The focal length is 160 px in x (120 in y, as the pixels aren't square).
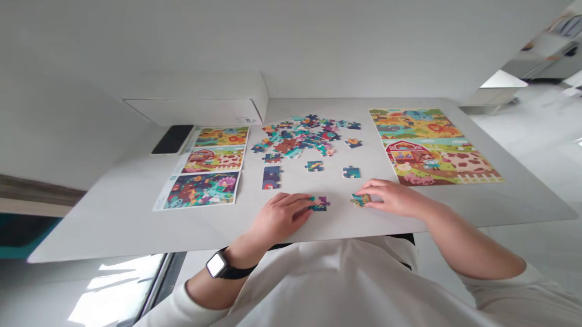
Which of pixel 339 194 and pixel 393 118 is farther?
pixel 393 118

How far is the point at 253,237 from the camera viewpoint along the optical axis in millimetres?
304

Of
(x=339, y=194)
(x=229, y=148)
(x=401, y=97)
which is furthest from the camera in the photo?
(x=401, y=97)

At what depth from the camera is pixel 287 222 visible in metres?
0.318

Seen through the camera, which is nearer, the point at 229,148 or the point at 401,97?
the point at 229,148

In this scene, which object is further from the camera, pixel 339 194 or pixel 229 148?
pixel 229 148

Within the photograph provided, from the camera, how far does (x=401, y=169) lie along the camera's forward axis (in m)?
0.412

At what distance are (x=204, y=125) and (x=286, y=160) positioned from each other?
0.356m

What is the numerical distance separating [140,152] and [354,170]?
64.7cm

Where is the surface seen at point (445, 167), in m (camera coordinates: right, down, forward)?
(0.473, 0.017, 0.394)

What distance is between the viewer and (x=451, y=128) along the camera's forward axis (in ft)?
1.621

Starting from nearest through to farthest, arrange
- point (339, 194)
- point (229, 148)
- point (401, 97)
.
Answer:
1. point (339, 194)
2. point (229, 148)
3. point (401, 97)

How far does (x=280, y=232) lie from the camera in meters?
0.308

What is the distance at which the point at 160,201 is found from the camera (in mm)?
471

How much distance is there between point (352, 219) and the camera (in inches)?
13.62

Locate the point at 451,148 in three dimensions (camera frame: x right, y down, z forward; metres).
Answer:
(0.546, -0.070, 0.436)

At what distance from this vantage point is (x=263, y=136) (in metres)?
0.570

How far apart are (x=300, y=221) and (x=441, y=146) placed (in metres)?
0.556

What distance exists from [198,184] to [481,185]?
792 millimetres

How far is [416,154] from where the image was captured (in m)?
0.437

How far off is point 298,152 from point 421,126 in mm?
486

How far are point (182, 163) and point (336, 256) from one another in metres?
0.535

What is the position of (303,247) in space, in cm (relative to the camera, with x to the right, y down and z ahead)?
(3.6, 29.8, 41.8)
